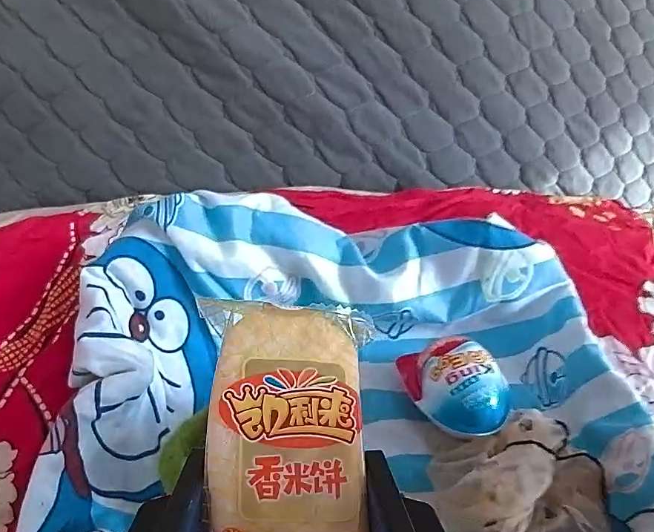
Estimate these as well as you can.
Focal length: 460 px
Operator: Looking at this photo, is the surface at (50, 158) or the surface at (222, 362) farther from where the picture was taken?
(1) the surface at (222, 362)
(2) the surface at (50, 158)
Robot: 2
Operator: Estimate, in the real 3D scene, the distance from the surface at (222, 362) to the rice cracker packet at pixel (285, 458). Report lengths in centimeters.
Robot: 3.0 centimetres
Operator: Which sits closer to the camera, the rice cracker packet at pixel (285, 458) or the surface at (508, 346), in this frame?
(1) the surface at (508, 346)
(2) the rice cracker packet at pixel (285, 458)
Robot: 2
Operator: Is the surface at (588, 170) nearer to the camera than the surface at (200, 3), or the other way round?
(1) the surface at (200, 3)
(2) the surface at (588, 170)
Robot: 1
